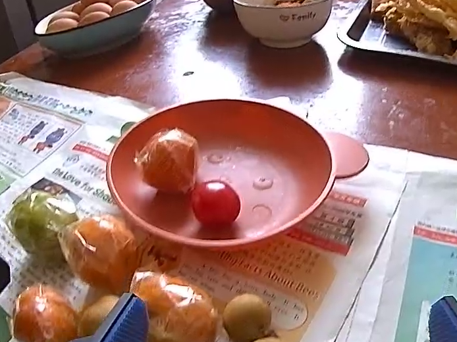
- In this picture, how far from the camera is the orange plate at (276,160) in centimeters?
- 27.8 centimeters
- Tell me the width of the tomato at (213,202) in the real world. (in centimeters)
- 2.9 centimeters
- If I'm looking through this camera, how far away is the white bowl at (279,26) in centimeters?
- 39.8 centimeters
